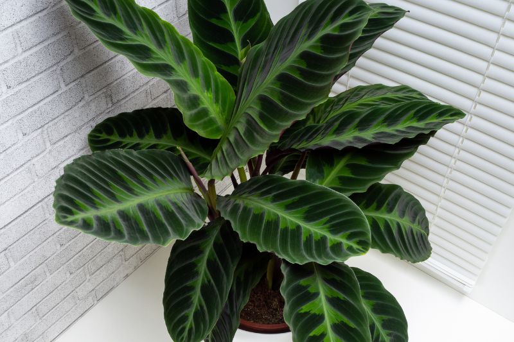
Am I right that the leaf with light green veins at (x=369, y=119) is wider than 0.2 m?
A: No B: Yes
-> A
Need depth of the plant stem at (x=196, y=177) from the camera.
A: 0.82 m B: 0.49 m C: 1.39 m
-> C
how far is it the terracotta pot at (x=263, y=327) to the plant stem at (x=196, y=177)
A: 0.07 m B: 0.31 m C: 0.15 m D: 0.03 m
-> B
